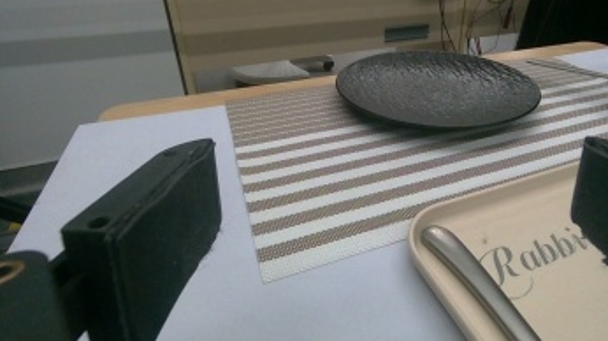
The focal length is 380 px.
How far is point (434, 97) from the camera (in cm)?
40.2
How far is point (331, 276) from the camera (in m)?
0.207
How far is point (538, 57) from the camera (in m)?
0.548
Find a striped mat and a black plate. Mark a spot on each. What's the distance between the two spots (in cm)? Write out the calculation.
Striped mat: pixel (332, 174), depth ≈ 29.1 cm
Black plate: pixel (438, 87), depth ≈ 42.4 cm
Difference across the image ≈ 13.7 cm
Depth difference = 42.4 - 29.1 = 13.3 cm
Straight-line distance = √(difference across the image² + depth difference²) = √(13.7² + 13.3²) = 19.1 cm
